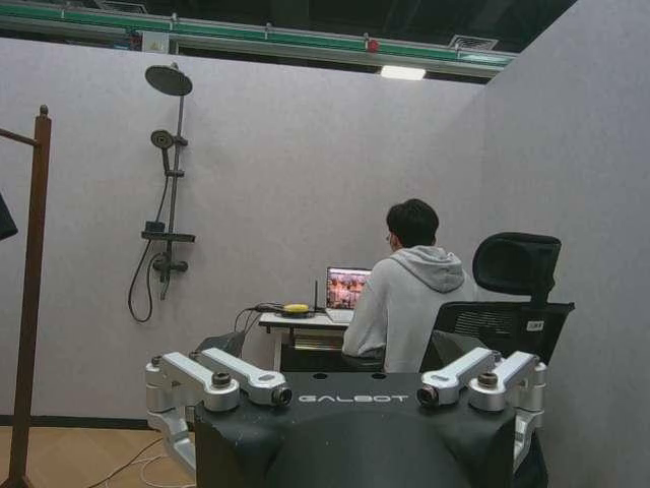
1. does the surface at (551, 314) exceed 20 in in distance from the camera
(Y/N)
Y
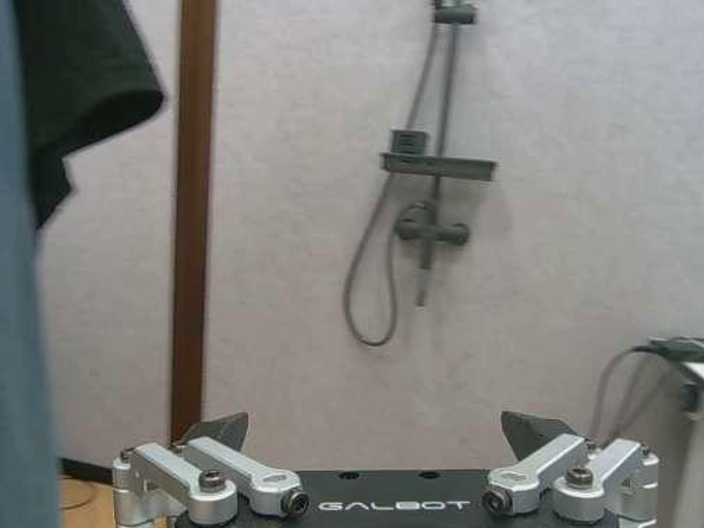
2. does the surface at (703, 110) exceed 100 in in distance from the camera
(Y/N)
N
